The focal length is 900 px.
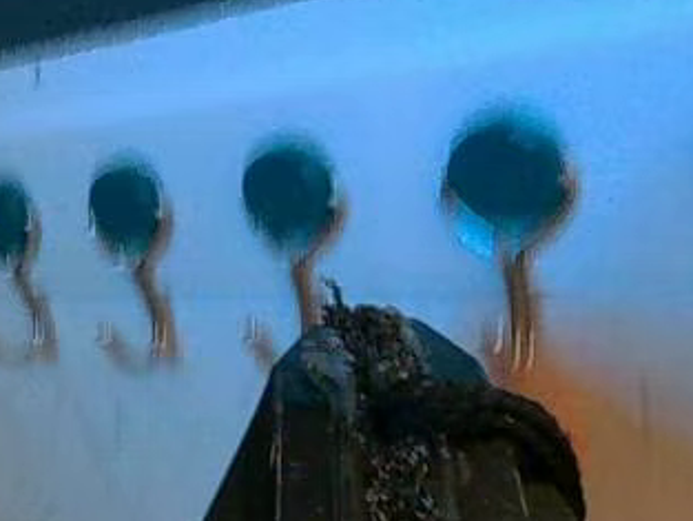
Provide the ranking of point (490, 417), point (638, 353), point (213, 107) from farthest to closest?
point (213, 107), point (638, 353), point (490, 417)

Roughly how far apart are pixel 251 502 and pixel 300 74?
0.098 m

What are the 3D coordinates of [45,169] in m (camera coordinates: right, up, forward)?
(-0.069, 0.021, 0.199)

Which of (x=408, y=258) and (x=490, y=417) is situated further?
(x=408, y=258)

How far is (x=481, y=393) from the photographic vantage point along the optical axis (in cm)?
8.7

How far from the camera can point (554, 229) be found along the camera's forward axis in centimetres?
14.1

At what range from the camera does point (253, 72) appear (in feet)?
0.540

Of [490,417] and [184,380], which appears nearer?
[490,417]

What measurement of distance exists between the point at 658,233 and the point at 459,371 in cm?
5.5

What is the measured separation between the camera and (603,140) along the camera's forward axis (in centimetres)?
13.4

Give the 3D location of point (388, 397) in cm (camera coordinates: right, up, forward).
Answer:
(0.4, -1.3, 8.7)

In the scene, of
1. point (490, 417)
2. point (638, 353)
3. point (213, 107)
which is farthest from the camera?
point (213, 107)

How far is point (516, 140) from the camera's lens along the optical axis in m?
0.141

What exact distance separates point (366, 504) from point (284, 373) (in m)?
0.018

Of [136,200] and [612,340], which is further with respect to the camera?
[136,200]

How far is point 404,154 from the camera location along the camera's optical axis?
0.497 ft

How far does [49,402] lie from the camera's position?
22.1 centimetres

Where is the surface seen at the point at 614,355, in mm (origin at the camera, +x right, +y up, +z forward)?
(41, -14, 140)

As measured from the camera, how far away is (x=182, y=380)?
0.632 feet

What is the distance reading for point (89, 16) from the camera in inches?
7.23

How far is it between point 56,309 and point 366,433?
0.145 m

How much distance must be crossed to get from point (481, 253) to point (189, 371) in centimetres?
7.4

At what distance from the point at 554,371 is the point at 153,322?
8.9cm
